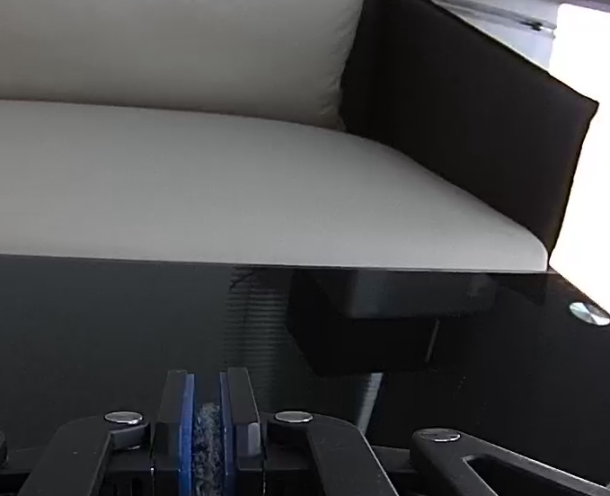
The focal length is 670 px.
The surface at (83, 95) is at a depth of 1.101 meters.
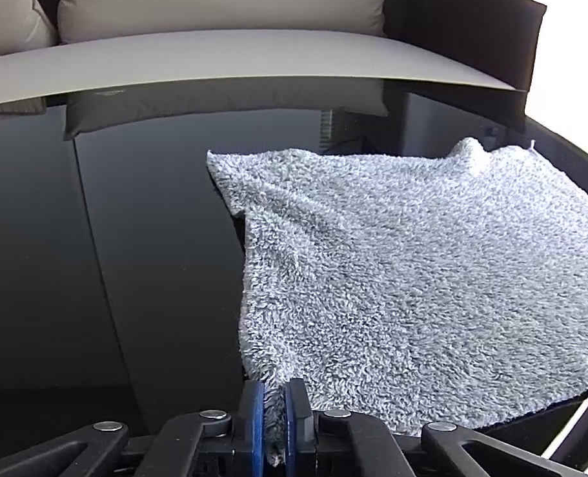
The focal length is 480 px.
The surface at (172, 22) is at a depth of 1.164 meters.
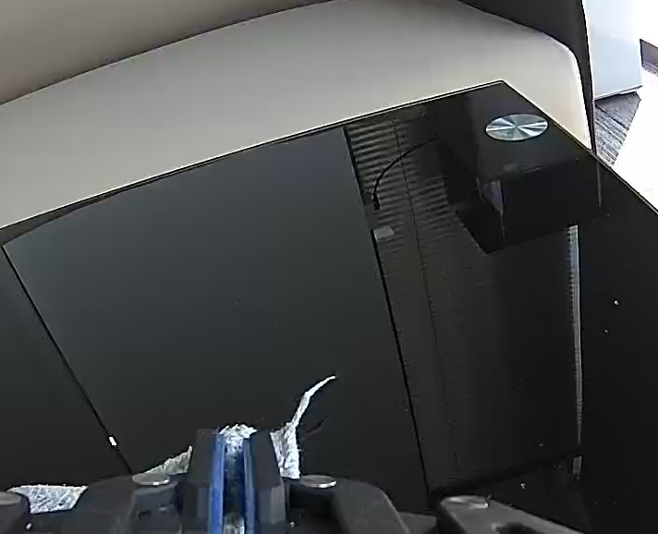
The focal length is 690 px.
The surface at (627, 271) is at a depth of 0.270 meters.
